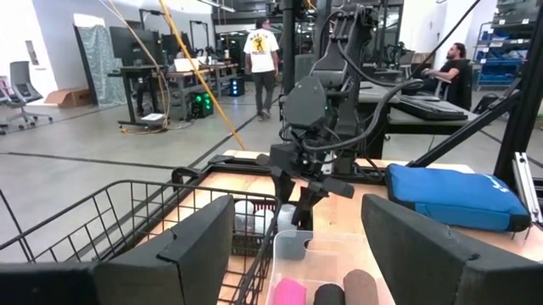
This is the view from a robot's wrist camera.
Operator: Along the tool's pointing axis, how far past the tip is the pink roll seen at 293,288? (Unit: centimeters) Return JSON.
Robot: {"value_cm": 16.0}
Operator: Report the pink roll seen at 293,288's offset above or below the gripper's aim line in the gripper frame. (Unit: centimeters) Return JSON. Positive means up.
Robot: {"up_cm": -20.9}
